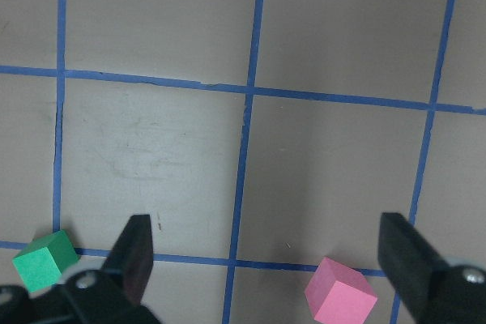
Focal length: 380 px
In tool coordinates, the vertical delta from the gripper's pointing axis to the pink cube at (341, 298) is 23.0 cm down.
Aiming the tool tip at the green cube at (40, 263) without moving forward requires 25.4 cm to the left and 18.0 cm down.
For the fingertips to be even with the pink cube at (341, 298), the arm must advance 27.2 cm.
